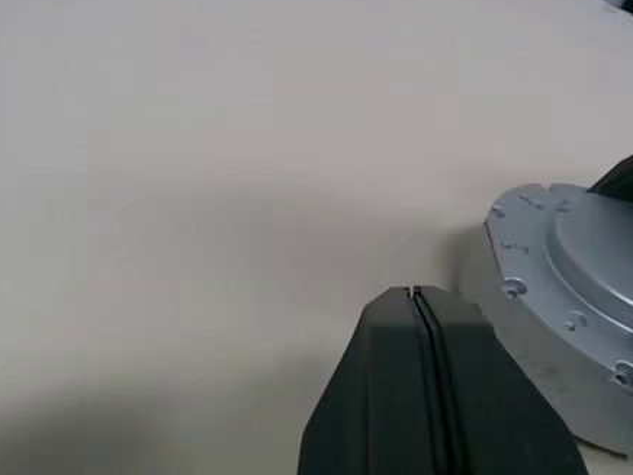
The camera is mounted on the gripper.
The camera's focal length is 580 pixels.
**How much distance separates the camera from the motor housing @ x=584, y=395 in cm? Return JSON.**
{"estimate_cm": 14.0}

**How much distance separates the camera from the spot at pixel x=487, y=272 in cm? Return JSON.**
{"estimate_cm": 16.4}

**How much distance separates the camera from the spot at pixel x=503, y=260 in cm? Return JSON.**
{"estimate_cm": 16.0}

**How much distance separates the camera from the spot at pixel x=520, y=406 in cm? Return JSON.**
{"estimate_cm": 6.3}

